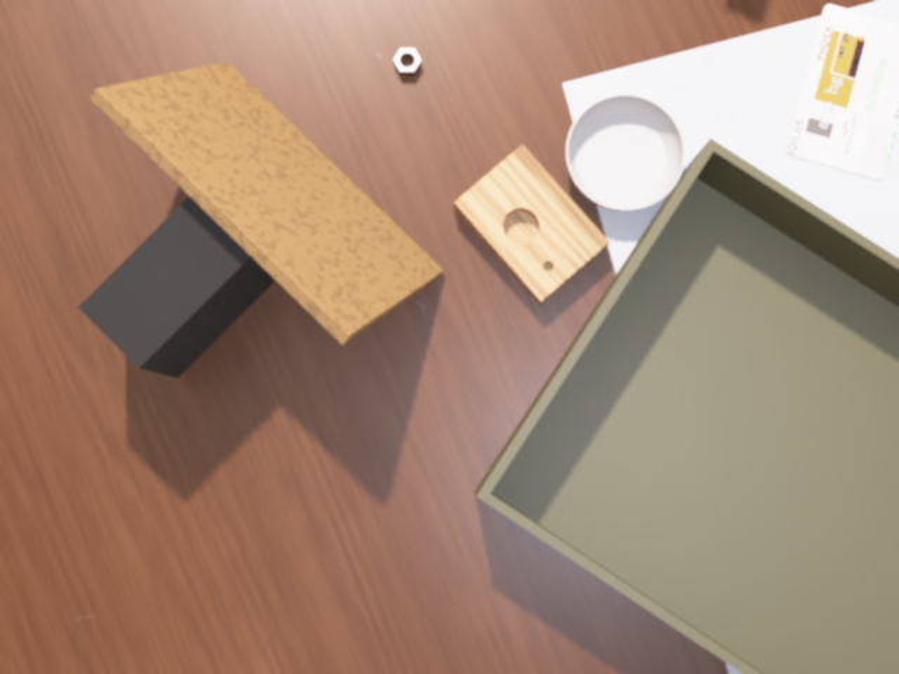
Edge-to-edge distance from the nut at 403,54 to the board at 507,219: 6.9 centimeters
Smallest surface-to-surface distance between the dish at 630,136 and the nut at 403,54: 8.9 centimeters
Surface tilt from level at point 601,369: 0 deg
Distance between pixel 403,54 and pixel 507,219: 10.6 centimeters
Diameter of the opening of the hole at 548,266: 0.6 centimeters
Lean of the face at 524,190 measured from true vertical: 90 deg
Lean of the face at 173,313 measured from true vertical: 90 deg
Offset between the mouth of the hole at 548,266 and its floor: 0.5 centimeters
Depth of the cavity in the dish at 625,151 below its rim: 1.6 centimeters
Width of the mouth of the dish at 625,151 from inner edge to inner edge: 6.0 centimeters
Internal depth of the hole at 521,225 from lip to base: 0.9 centimeters
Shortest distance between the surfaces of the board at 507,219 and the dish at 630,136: 0.6 centimeters
